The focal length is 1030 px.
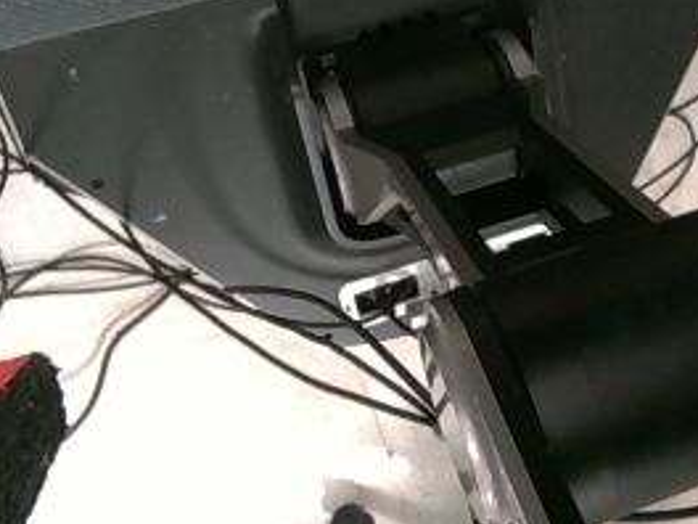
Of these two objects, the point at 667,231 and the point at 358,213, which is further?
the point at 358,213

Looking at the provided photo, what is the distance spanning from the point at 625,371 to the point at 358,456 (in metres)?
1.215

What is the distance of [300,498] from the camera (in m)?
1.654

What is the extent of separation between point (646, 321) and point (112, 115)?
51.3 cm

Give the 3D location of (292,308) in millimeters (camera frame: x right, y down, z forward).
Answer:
(-50, 42, 982)

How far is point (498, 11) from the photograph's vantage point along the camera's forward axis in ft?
2.818

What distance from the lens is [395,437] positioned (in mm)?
1622

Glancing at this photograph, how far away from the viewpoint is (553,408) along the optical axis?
1.442ft

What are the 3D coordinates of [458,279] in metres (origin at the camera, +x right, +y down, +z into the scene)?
(0.060, 0.009, 0.557)

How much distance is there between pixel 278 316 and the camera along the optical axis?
982 millimetres

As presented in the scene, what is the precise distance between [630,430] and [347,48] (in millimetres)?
488

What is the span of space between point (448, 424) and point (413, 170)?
0.247 metres

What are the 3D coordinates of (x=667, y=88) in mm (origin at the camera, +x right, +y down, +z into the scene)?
(302, -164, 941)

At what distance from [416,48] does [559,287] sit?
0.406 m

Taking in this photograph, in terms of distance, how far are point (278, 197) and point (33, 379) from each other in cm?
80.9

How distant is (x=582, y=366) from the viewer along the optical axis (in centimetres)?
44.2

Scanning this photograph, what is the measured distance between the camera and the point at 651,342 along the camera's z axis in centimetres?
44.3

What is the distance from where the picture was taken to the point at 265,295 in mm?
973

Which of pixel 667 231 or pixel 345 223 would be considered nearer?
pixel 667 231

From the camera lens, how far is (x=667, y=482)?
46.1 cm
